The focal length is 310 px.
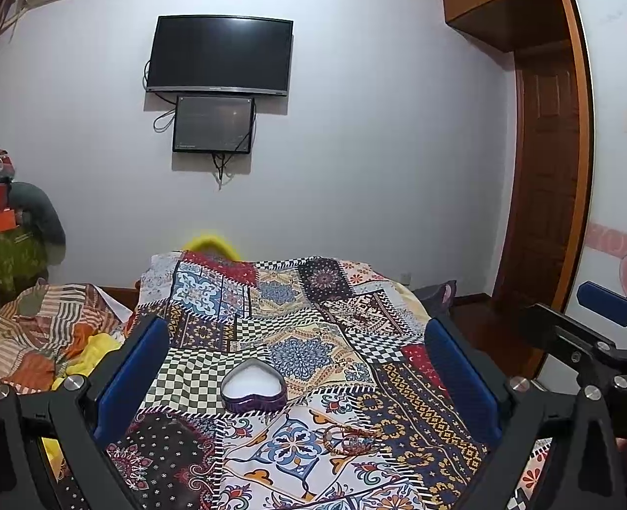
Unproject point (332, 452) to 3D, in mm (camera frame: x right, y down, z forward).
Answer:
(25, 231, 302)

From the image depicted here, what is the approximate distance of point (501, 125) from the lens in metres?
1.841

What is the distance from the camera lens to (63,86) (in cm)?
106.5

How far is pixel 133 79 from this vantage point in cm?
119.3

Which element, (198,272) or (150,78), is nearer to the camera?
(198,272)

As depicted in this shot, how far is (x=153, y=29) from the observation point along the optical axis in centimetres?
112.6

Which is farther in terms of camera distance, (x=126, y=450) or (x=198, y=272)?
(x=198, y=272)

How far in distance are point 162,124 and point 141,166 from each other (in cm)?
24.3

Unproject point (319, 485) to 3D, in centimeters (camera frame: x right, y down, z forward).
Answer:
(1.0, 23.6, 24.6)

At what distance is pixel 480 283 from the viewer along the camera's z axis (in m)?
2.203

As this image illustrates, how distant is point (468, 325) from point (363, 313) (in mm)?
1498

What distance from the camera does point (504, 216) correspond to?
200.6cm

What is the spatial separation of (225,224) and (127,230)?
0.559 meters

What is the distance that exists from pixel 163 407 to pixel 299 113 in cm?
148.4

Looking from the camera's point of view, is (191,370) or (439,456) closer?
(439,456)

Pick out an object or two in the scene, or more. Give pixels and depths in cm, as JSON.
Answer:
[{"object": "purple heart-shaped box", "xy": [252, 389], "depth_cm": 43.3}, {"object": "TV", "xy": [220, 55], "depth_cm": 122.6}, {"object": "patchwork bedspread", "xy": [296, 324], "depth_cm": 67.2}]

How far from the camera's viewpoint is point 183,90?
4.062ft

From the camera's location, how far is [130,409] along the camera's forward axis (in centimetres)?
7.6
